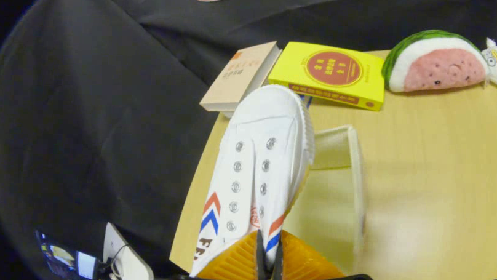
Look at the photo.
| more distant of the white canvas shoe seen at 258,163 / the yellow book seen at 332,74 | the yellow book |
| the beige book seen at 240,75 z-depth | 53.9 cm |
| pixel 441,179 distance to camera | 21.9 cm |
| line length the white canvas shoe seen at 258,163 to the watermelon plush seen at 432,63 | 42.7 cm |
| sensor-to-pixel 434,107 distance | 29.4 cm |
